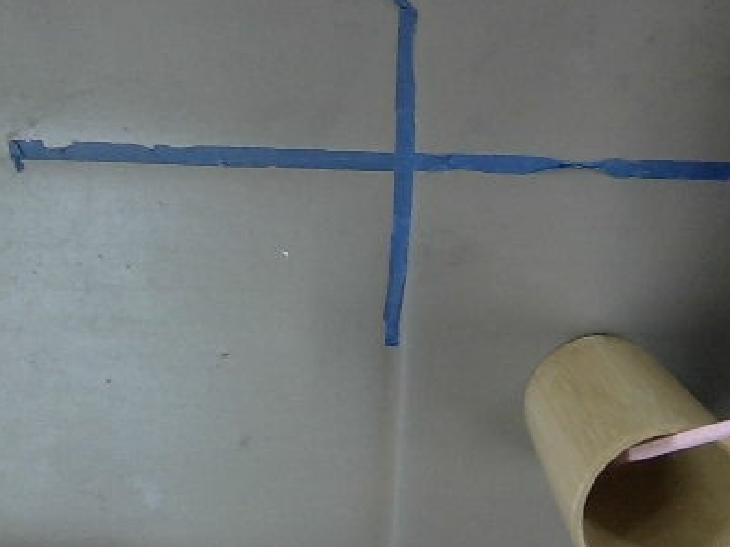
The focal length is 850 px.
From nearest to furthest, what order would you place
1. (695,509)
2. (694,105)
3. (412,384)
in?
(695,509), (694,105), (412,384)

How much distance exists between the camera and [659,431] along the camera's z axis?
1.120 feet

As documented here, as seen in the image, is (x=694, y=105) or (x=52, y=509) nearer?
(x=694, y=105)

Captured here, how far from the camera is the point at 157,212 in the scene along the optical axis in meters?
0.455

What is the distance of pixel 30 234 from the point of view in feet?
1.511

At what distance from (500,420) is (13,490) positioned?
0.918 feet

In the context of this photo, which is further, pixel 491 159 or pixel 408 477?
pixel 408 477

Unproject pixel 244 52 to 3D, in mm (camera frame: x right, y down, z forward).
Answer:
(-62, -113, 437)

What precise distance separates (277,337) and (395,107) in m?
0.140

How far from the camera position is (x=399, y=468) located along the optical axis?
482mm

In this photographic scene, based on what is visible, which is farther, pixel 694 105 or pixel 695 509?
pixel 694 105

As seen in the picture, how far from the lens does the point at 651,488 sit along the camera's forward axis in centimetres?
43.3

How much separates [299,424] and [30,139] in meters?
0.210

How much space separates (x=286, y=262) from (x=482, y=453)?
0.505 ft

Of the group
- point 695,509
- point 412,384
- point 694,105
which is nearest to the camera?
point 695,509

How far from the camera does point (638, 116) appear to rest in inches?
17.19

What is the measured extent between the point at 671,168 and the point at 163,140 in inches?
10.49

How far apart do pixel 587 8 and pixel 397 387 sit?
22.3 cm

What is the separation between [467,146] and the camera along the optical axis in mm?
443

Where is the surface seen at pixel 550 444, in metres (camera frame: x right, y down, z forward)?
(0.089, 0.082, 0.406)

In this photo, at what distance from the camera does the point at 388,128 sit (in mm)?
442

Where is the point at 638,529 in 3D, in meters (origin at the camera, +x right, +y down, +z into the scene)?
(0.131, 0.123, 0.404)

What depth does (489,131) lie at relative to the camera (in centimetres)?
44.1
